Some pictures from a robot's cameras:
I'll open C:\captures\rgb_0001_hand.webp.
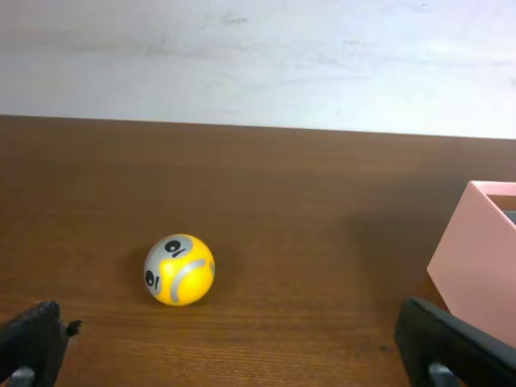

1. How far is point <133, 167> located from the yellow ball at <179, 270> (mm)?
263
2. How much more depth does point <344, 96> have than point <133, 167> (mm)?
116
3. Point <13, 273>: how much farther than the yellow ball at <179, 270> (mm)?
44
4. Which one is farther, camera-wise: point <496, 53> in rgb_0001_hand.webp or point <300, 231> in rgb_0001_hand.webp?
point <496, 53> in rgb_0001_hand.webp
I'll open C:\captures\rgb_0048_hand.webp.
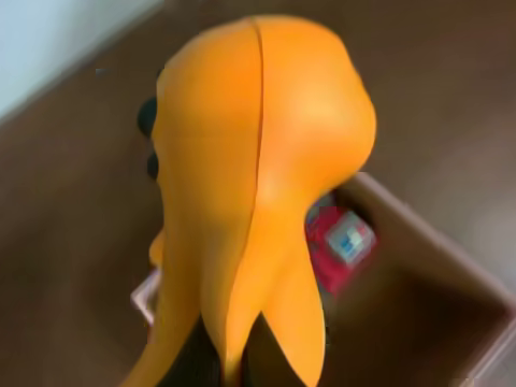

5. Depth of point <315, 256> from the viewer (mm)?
296
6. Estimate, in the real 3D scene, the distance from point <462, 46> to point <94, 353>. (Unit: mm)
511
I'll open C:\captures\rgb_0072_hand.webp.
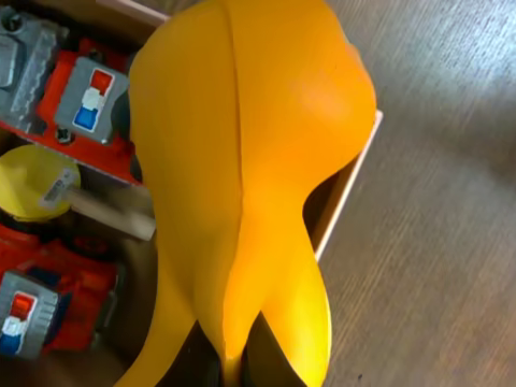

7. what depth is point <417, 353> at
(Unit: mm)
246
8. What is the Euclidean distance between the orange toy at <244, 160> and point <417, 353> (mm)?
232
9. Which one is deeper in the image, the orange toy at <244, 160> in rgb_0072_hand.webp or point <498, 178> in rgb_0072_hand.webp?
point <498, 178> in rgb_0072_hand.webp
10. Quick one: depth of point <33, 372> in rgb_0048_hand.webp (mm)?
321
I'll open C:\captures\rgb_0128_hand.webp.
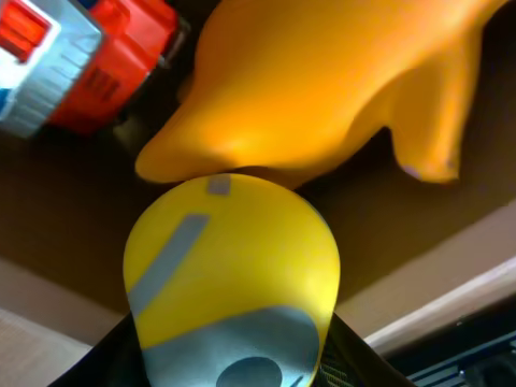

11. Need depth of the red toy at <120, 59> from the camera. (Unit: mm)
96
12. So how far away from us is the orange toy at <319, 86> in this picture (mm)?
92
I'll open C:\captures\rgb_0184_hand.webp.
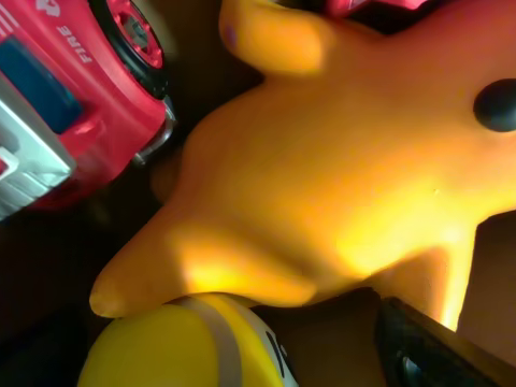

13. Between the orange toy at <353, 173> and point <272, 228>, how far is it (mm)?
23
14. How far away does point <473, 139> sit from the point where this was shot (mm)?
80
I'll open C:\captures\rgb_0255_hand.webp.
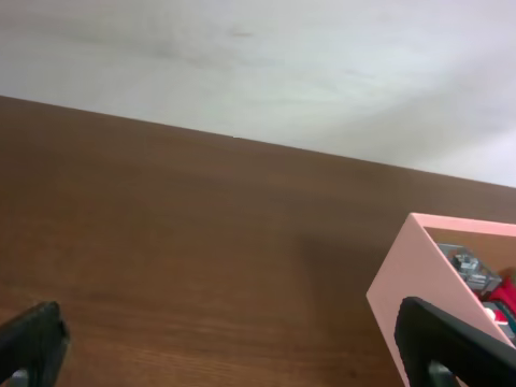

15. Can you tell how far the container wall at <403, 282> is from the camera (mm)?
298
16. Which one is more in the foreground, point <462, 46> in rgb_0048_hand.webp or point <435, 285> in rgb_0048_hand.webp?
point <435, 285> in rgb_0048_hand.webp
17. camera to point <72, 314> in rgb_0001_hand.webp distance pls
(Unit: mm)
278
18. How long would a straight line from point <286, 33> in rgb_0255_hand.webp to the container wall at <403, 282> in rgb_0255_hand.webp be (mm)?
411
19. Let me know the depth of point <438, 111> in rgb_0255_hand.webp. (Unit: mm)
599
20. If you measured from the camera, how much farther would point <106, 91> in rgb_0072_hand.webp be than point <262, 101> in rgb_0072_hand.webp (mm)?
59
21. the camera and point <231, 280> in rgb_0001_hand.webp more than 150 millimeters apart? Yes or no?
Yes
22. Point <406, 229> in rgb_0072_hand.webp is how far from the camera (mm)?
240
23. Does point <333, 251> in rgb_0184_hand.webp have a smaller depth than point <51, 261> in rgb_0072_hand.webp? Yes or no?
Yes
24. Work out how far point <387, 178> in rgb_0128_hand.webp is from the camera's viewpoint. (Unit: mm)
118
